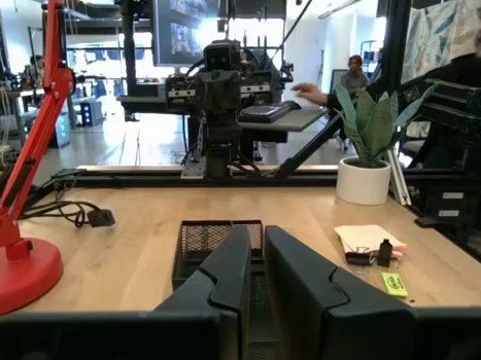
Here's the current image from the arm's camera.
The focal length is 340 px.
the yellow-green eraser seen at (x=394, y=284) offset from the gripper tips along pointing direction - 23.5 centimetres
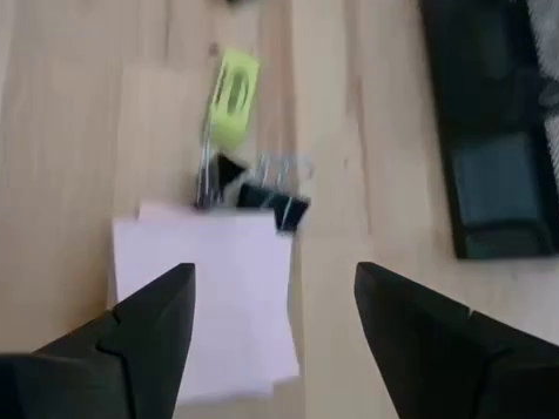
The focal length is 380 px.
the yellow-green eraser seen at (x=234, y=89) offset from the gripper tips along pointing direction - 11.7 centimetres
